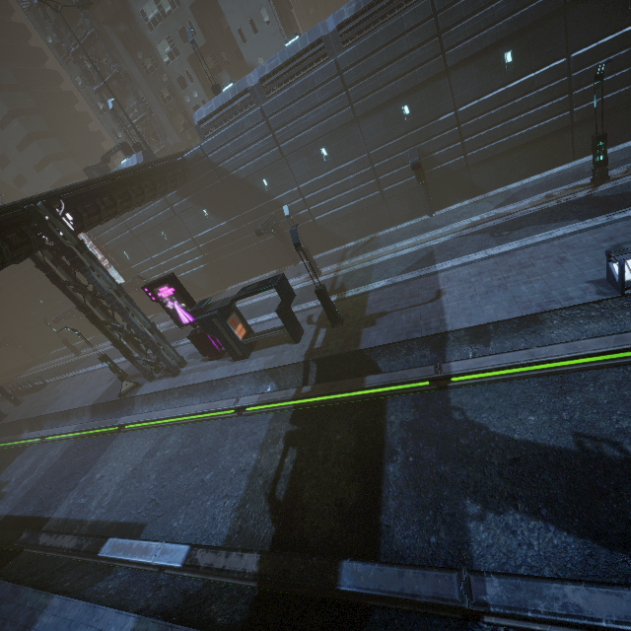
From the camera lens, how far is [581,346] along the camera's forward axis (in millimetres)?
10195

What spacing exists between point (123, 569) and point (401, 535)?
1070 centimetres

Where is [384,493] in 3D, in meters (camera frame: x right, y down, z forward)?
(2.16, 5.62, 9.96)

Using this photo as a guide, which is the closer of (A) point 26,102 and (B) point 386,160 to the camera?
(B) point 386,160

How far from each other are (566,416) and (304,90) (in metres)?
23.5

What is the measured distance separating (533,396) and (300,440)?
8.72 meters

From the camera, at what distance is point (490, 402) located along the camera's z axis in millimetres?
10828

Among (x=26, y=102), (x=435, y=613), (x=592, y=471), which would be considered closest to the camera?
(x=435, y=613)

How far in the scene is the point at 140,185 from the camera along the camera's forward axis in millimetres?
21609

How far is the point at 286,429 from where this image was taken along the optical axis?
14.1 meters

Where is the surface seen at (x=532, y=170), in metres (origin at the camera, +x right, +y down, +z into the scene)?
(14.79, -9.90, 21.47)

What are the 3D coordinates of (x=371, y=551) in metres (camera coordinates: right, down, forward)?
(1.56, 6.61, 8.83)

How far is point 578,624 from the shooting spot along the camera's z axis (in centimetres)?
579

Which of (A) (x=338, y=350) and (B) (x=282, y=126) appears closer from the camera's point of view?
(A) (x=338, y=350)

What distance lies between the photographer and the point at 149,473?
1591 centimetres

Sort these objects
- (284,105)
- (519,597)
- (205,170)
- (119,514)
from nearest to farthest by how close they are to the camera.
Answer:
(519,597)
(119,514)
(284,105)
(205,170)

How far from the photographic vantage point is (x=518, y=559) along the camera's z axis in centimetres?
737

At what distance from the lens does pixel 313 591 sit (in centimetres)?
850

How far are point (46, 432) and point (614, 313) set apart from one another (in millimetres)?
34845

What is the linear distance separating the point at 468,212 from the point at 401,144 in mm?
6665

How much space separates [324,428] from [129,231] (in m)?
29.6

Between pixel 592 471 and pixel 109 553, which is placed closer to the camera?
pixel 592 471

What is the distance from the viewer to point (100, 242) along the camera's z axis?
109ft
